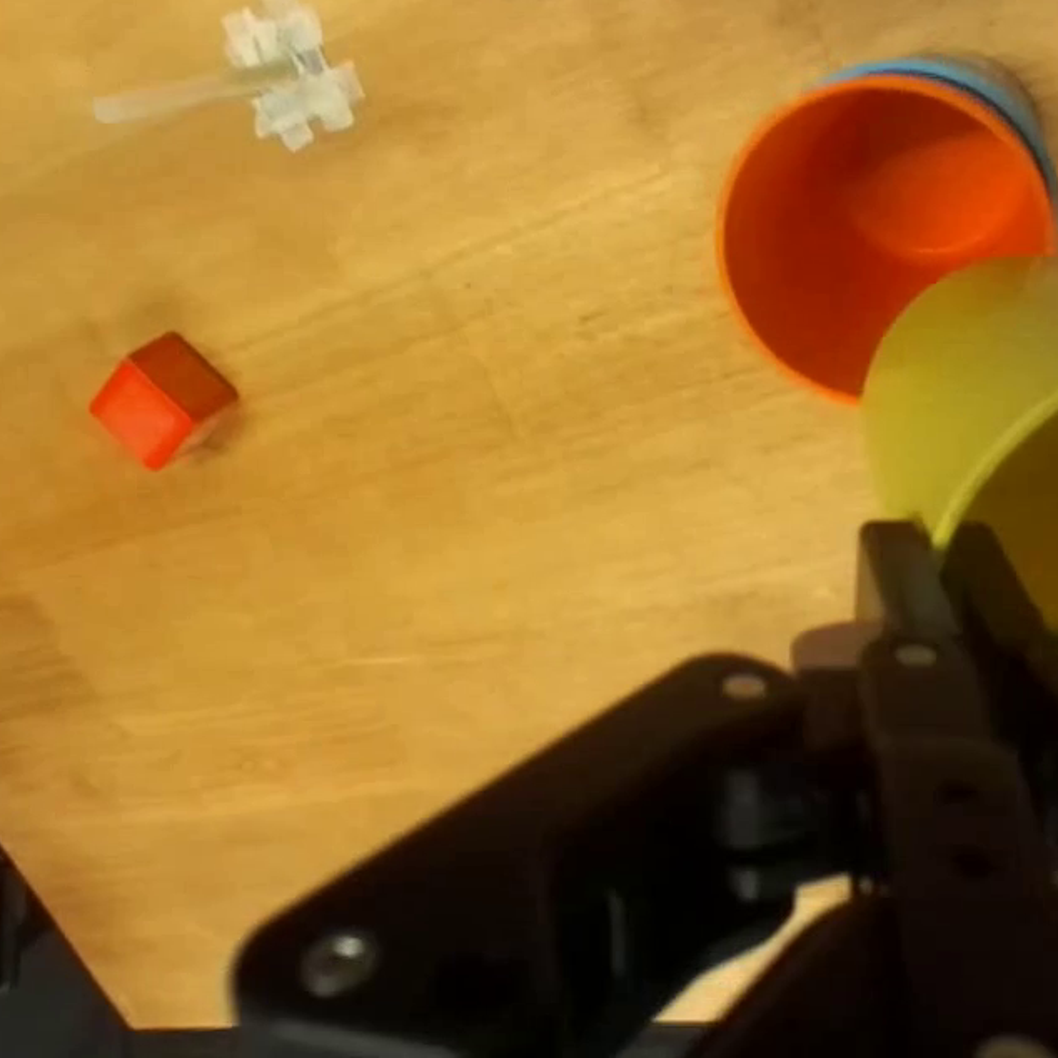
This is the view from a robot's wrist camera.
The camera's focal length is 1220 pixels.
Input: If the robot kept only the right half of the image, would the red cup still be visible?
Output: yes
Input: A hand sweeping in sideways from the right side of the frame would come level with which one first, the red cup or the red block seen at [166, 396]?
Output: the red cup
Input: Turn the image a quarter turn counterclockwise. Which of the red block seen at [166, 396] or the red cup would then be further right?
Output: the red block
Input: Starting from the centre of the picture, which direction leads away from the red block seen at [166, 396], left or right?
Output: right
